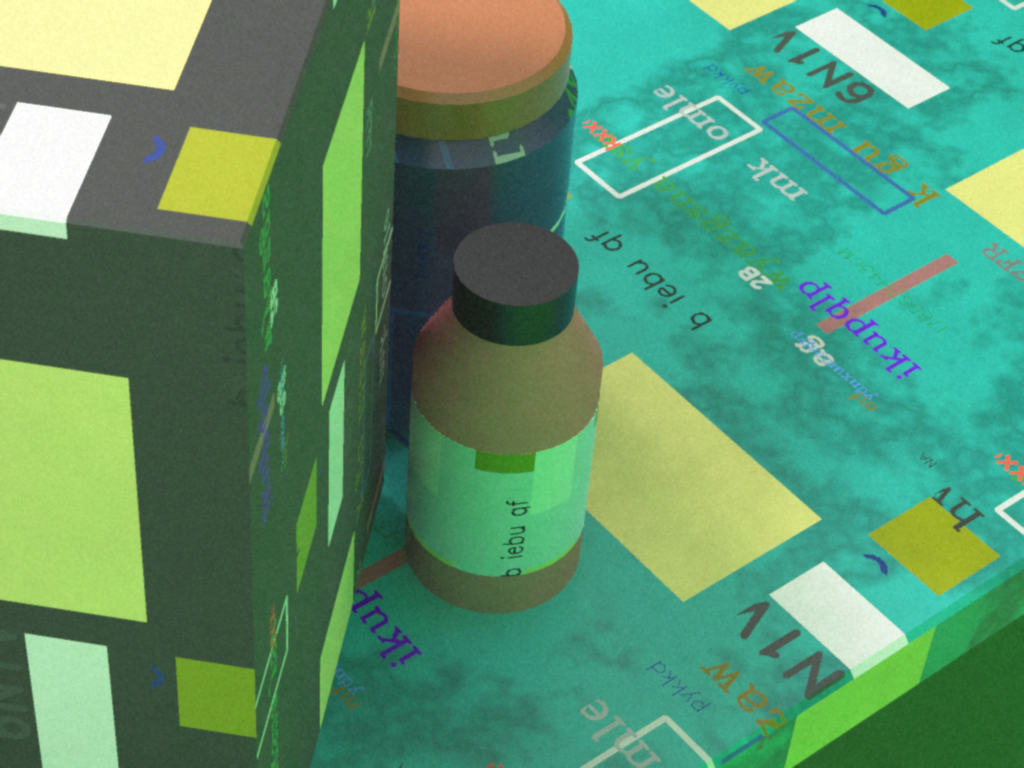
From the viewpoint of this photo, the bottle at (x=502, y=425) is 21.8 in away.
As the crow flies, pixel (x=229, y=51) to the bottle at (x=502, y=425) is 6.5 in.
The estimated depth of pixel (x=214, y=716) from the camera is 18.3 in.
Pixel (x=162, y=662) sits 17.9 in from the camera.
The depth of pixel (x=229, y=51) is 16.2 in.
